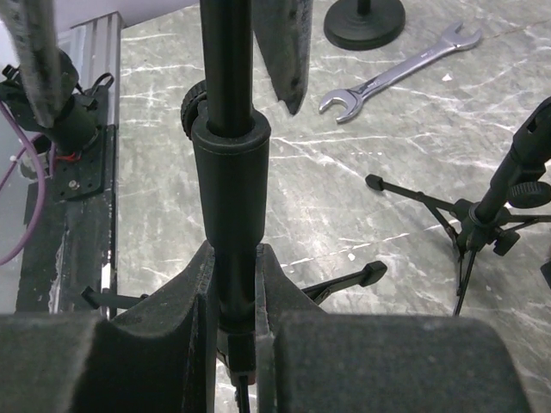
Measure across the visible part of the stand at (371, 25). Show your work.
Actual size ≈ 10.6 cm
Edge pixels: (324, 25), (404, 25)
Size in the image = 404 - 324 = 80 px
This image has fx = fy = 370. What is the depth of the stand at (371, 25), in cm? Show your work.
Distance from the camera = focal length · actual size / size in the image = 370 · 10.6 / 80 = 49.0 cm
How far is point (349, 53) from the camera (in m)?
0.506
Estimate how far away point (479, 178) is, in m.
0.381
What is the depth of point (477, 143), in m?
0.401
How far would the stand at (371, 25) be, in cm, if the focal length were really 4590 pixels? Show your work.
Distance from the camera = focal length · actual size / size in the image = 4590 · 10.6 / 80 = 608.2 cm
